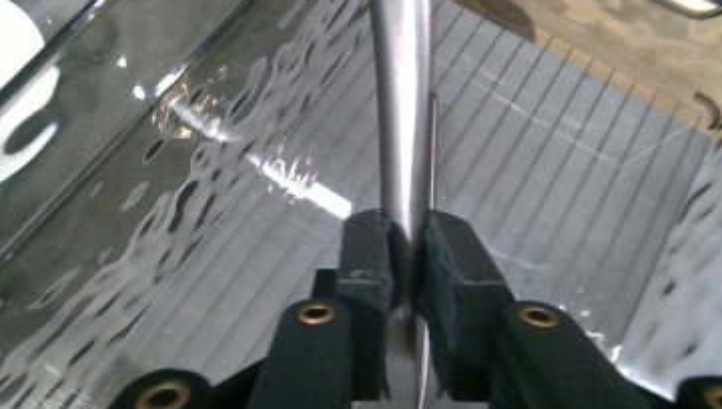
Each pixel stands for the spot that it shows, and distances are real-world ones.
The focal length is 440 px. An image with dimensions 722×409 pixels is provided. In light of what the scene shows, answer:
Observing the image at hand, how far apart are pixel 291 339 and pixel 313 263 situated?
3.79 inches

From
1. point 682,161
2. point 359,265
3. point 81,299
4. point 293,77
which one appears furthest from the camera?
point 682,161

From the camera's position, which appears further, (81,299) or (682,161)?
(682,161)

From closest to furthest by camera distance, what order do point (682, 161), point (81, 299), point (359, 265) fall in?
point (359, 265), point (81, 299), point (682, 161)

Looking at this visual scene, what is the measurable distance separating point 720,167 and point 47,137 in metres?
0.222

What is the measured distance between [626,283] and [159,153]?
16.6 cm

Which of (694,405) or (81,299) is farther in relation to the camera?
(81,299)

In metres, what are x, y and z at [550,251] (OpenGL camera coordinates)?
(0.072, -0.018, -0.165)

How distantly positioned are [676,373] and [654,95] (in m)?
0.122

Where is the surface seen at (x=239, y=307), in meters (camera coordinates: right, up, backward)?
(-0.043, -0.037, -0.153)

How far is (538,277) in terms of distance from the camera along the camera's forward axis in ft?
0.531

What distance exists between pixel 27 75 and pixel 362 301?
0.290ft

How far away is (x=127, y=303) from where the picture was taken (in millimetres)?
137

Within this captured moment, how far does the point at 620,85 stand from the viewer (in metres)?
0.190

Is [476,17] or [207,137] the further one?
[476,17]

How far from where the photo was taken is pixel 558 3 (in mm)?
188

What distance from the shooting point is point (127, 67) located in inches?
4.64

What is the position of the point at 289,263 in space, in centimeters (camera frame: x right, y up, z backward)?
(-2.6, -2.2, -15.8)

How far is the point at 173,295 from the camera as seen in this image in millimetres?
153

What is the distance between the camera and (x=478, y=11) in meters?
0.200

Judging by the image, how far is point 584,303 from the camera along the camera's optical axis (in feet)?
0.525

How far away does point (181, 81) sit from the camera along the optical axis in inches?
4.04

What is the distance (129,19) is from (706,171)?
0.684ft
